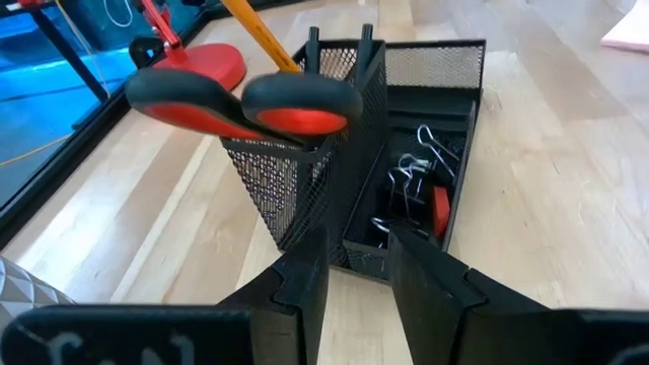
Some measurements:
the red eraser forward separation from the fingertips along the gripper's axis ... 86 millimetres
hand lateral shift for the red eraser ... 57 millimetres to the right
